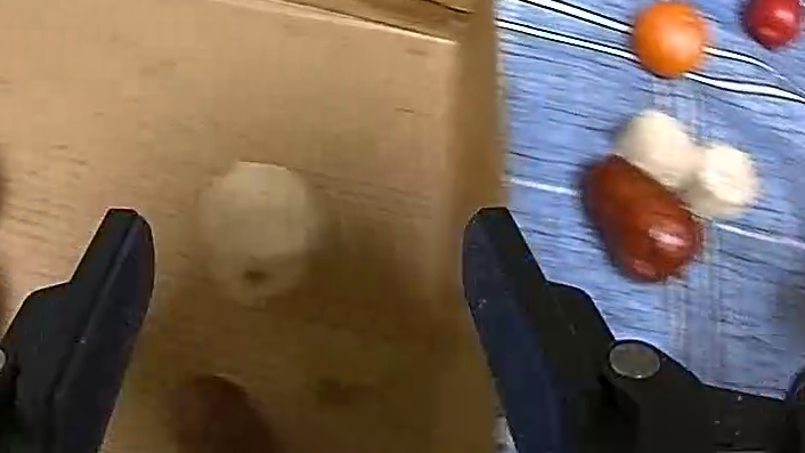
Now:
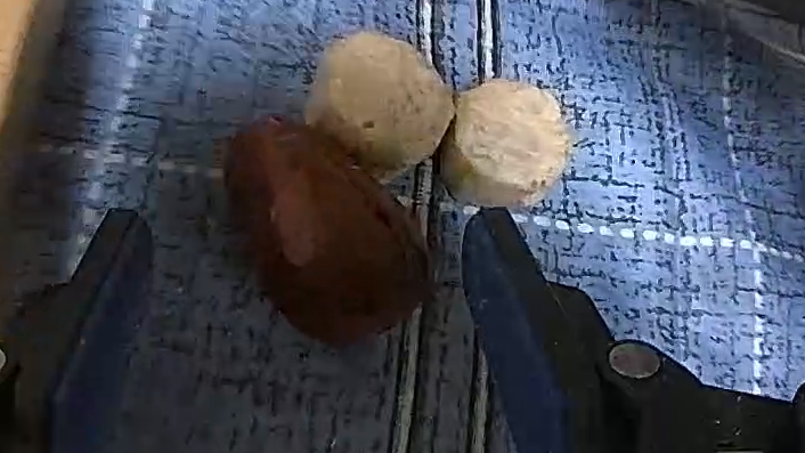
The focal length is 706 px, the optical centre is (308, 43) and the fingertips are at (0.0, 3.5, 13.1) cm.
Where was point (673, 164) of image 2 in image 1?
[801, 202]
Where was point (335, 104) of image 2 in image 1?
[641, 155]
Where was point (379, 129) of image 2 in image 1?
[666, 170]
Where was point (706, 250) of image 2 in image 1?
out of view
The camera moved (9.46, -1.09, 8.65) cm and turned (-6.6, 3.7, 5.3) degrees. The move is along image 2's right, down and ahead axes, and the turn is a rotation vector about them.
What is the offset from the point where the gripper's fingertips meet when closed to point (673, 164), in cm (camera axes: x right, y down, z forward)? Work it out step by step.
In image 1: (801, 202)
Lens distortion: too large to triangulate
Estimated depth ≈ 15.5 cm
Right of the camera ≈ 9.0 cm
Down from the camera ≈ 3.0 cm
Offset = (right, down, depth) - fingertips = (9.0, 3.0, 15.5) - (0.0, 3.5, 13.1) = (9.0, -0.5, 2.4) cm
Between the fingers? no
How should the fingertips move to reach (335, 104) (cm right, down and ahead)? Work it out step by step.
In image 1: (641, 155)
Lens distortion: too large to triangulate
Estimated depth ≈ 13.6 cm
Right of the camera = (x - centre x) * depth / focal length = (335 - 308) * 13.6 / 706 = 0.5 cm
Down from the camera = (y - centre y) * depth / focal length = (104 - 43) * 13.6 / 706 = 1.2 cm
Offset = (right, down, depth) - fingertips = (0.5, 1.2, 13.6) - (0.0, 3.5, 13.1) = (0.5, -2.3, 0.5) cm
Between the fingers? no
